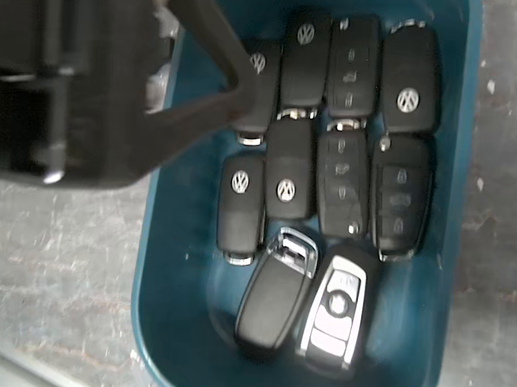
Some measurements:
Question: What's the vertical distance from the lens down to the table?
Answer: 249 mm

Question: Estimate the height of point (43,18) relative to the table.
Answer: 193 mm

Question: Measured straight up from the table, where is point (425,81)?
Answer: 20 mm

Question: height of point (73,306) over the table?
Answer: 0 mm

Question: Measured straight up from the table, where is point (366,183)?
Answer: 20 mm

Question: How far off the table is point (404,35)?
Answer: 18 mm

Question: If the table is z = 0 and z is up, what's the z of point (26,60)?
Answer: 195 mm

